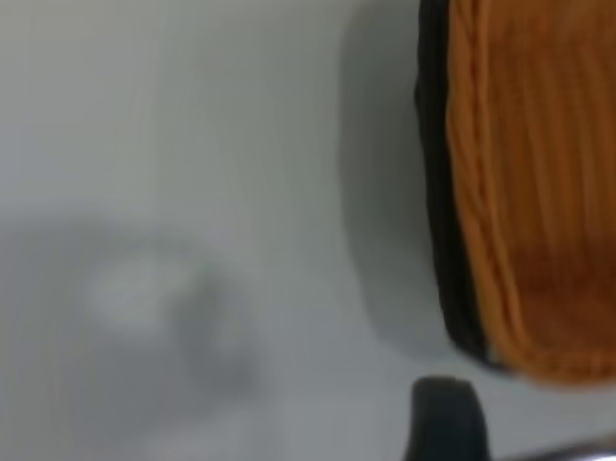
**Question:** How far is pixel 363,269 from me, looking through this camera?
**Answer:** Close to 55.4 cm.

**Question:** Distance of pixel 574,29 relative to pixel 272,363?
**Answer:** It comes to 23.5 cm.

**Question:** From where this photo was taken, how far away is pixel 76,303?
**Answer:** It's roughly 52.5 cm from the lens.

**Question:** Can you tell how far pixel 272,363 is from the camera?
**Answer:** The depth is 54.3 cm.

**Question:** I want to know how far pixel 250,9 is from the camera.
**Answer:** The camera is 54.6 cm from pixel 250,9.

**Question:** Give me the range from the camera to pixel 510,134.
**Answer:** It's 53.5 cm away.

**Question:** How much is the distance from pixel 250,9 to pixel 76,303?
**Answer:** Roughly 17.7 cm in a straight line.

